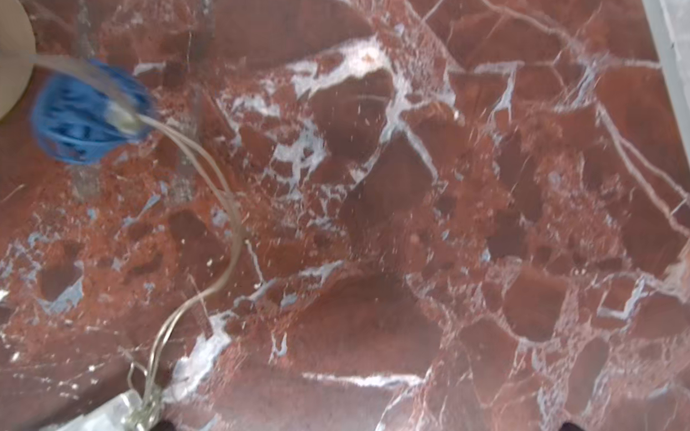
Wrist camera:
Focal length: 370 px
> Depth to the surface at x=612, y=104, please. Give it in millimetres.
The camera is 209 millimetres from the surface at x=612, y=104.
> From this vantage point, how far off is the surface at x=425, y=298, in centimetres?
18.4 centimetres, roughly.
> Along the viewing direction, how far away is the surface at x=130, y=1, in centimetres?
About 18.6 centimetres from the camera.
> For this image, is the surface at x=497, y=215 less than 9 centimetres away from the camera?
No
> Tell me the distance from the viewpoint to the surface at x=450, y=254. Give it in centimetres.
Around 18.8 centimetres.
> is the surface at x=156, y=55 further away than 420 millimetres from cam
No
